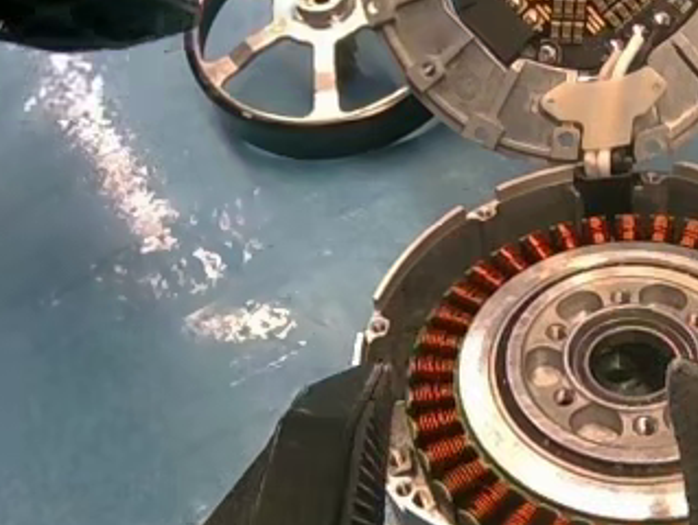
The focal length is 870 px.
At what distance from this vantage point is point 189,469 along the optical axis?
0.18 metres

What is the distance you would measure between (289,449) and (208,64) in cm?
20.1

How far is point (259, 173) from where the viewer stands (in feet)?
0.81

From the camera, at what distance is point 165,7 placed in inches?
8.32

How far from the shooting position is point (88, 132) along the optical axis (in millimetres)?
279

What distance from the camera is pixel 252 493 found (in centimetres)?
7.3

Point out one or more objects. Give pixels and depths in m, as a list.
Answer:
- housing [650,407]: 0.140 m

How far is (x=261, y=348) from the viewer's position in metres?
0.20

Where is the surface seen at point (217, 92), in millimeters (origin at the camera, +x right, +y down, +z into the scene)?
(-37, -48, 252)

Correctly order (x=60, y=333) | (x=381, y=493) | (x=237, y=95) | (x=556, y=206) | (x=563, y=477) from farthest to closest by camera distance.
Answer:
(x=237, y=95)
(x=60, y=333)
(x=556, y=206)
(x=563, y=477)
(x=381, y=493)

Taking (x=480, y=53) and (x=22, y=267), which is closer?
(x=480, y=53)

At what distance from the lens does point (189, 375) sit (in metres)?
0.20

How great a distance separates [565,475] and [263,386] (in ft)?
0.26

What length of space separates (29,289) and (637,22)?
0.17 meters

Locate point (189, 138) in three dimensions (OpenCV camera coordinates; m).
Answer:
(-0.047, -0.037, 0.266)

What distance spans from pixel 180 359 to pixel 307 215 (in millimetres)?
52

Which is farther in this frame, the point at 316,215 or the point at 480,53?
the point at 316,215

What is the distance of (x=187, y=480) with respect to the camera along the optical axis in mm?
182
